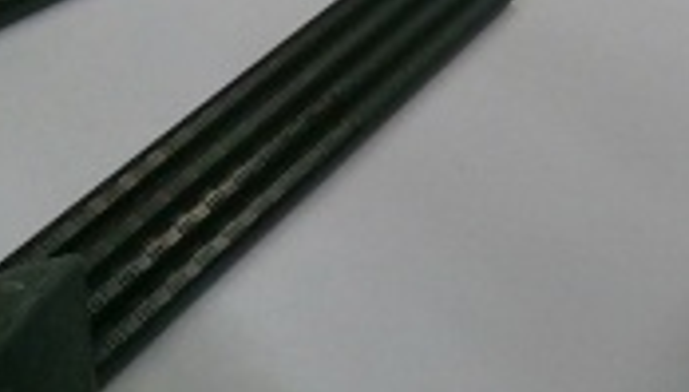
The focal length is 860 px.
Query: Estimate the camera's range to pixel 350,283.
A: 11 centimeters
B: 6 centimeters
C: 34 centimeters
D: 19 centimeters
Result: A
Query: How far does the camera sit from pixel 401,291?
A: 11 centimeters
B: 17 centimeters
C: 25 centimeters
D: 7 centimeters
Result: A
Query: I want to know how far pixel 89,49 is from the camera.
A: 21 centimeters
B: 13 centimeters
C: 8 centimeters
Result: B
Query: Pixel 346,306 and pixel 152,69: which one is nearer to the camera?
A: pixel 152,69
B: pixel 346,306
Result: B
Query: What's the distance from my viewpoint to pixel 350,57?
A: 12 centimeters
B: 24 centimeters
C: 46 centimeters
D: 87 centimeters
Result: A
